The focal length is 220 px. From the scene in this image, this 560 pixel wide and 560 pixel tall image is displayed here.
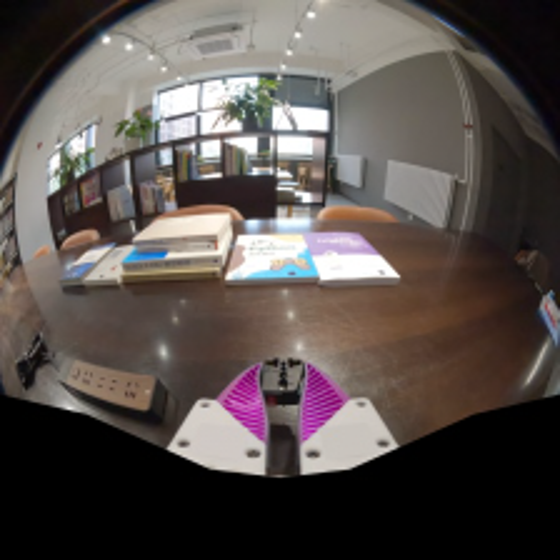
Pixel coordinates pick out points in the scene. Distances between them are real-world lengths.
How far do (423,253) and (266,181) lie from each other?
1.204 m

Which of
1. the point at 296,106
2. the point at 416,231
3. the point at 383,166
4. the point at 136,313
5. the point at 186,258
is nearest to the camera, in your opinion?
the point at 136,313

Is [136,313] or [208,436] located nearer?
[208,436]

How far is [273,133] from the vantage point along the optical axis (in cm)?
136.3

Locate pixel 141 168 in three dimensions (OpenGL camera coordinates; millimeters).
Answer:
(-1212, 963, -1425)

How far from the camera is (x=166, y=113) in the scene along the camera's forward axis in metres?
4.182

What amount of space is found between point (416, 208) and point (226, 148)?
8.479ft

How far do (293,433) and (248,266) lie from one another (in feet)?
1.201

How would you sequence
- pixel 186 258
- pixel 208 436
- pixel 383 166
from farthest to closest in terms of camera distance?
pixel 383 166 → pixel 186 258 → pixel 208 436

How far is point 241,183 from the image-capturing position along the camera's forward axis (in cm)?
146.0

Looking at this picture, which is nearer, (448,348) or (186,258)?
(448,348)

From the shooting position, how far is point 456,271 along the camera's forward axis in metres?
0.515

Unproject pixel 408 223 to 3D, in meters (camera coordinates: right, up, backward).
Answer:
(0.613, 0.266, -0.893)

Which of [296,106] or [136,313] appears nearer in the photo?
[136,313]

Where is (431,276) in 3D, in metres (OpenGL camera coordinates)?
(0.407, 0.008, -0.488)

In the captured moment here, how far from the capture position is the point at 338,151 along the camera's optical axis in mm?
5024

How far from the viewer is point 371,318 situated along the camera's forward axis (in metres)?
0.361

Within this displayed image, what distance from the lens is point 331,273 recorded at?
1.520 ft

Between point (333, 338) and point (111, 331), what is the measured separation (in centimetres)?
40.4

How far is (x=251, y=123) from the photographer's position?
1.408 metres

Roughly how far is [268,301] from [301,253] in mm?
189

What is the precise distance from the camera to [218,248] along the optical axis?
0.473 m
